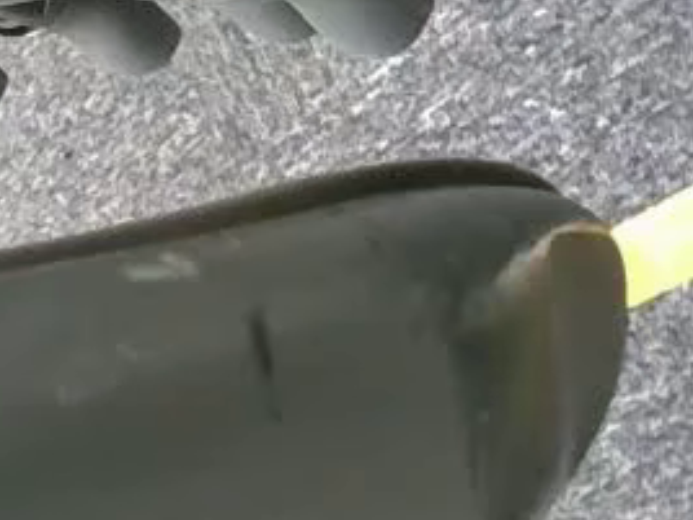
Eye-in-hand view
Input: What's the distance from my viewpoint to the surface at (663, 319)?
Output: 58.7 cm
Input: The surface at (549, 94) from the surface at (663, 319), distance?
Output: 12.5 cm
Input: What's the z-distance of the surface at (577, 65) from the camera?
Output: 59.6 cm
Input: Straight-line distance, the surface at (565, 68) to the surface at (577, 65)?
Output: 0.6 cm
Input: What is the distance between the camera and the surface at (345, 89)?
Output: 66.6 cm
Input: If I'm looking through this camera, how far away is the surface at (565, 68)?
Output: 59.9 cm
Input: Report the depth value at the surface at (549, 94).
Output: 60.5 cm
